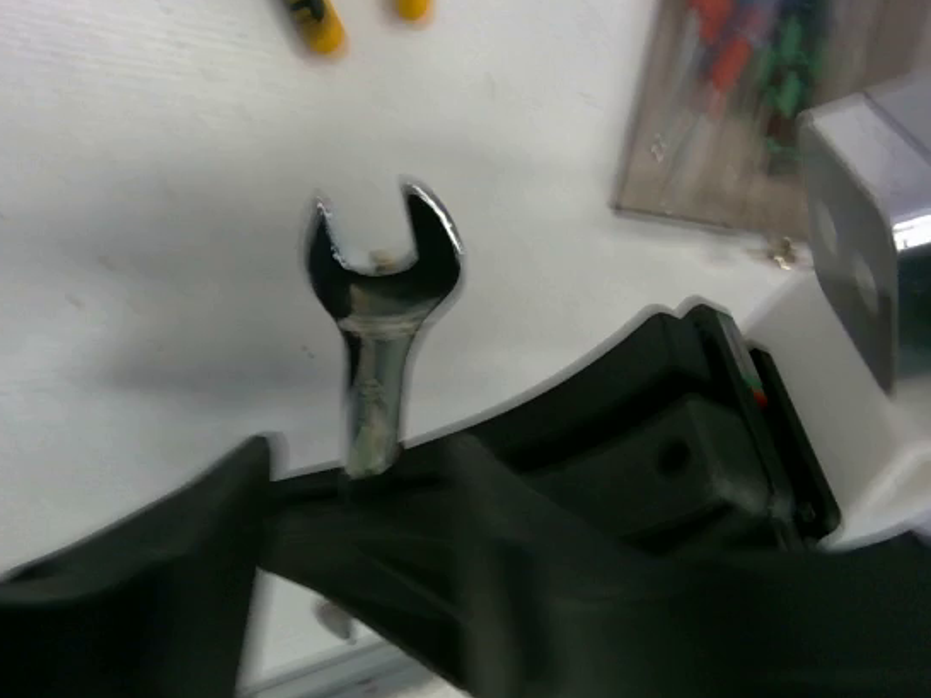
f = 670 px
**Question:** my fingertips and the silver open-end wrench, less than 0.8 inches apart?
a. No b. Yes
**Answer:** a

